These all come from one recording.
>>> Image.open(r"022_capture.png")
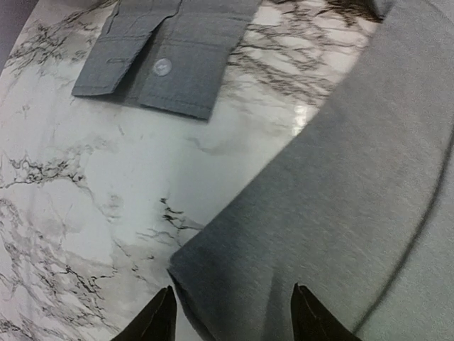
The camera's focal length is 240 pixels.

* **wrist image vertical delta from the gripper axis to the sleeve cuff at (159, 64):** 9.5 cm up.
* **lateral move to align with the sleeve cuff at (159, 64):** 5.0 cm to the left.
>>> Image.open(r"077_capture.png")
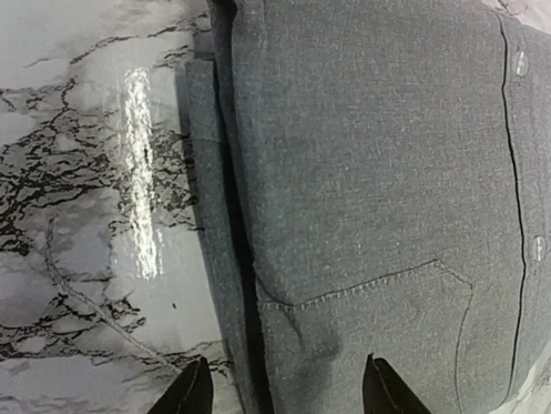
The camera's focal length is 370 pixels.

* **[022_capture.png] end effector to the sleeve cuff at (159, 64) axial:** 10.2 cm.
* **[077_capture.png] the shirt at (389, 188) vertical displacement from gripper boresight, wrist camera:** 3.5 cm up.
